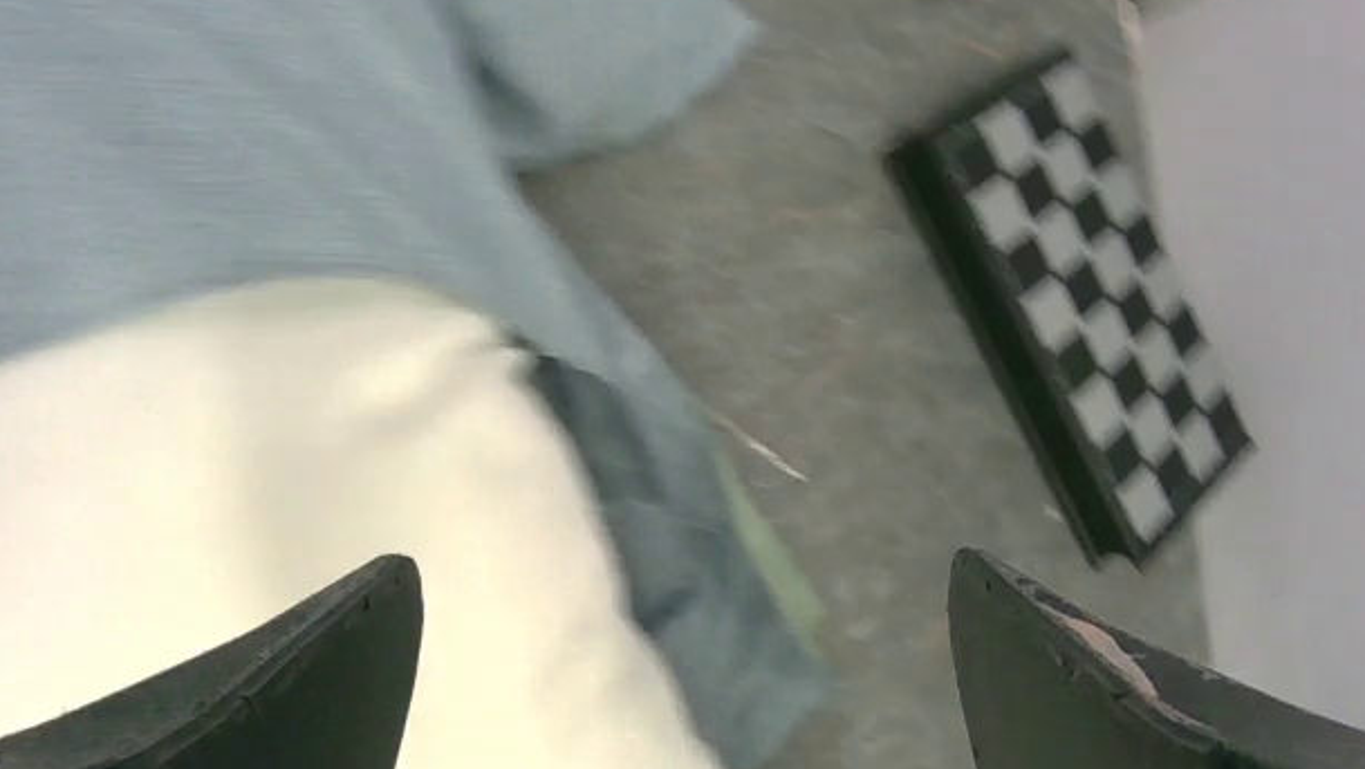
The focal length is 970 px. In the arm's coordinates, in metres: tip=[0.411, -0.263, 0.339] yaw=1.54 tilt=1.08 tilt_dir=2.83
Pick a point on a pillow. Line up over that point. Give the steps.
Pillow: pixel (115, 494)
Going straight down, the gripper lands at: (455, 578)
Error right in the image ≈ -0.086 m
Error up in the image ≈ 0.021 m
Image right, in the arm's axes = (cos(yaw), sin(yaw)) = (cos(1.54), sin(1.54)) = (0.031, 1.000)
Image up, in the arm's axes = (-sin(yaw), cos(yaw)) = (-1.000, 0.031)
Move = error right × image right + error up × image up = -0.086 × (0.031, 1.000) + 0.021 × (-1.000, 0.031) = (-0.024, -0.085) m
New position = tip + move = (0.411, -0.263) + (-0.024, -0.085) = (0.387, -0.348) m
Distance to move = √((-0.024)² + (-0.085)²) = 0.088 m
Lined up before the move (within 0.02 m)? 0.088 ≥ 0.02, so no
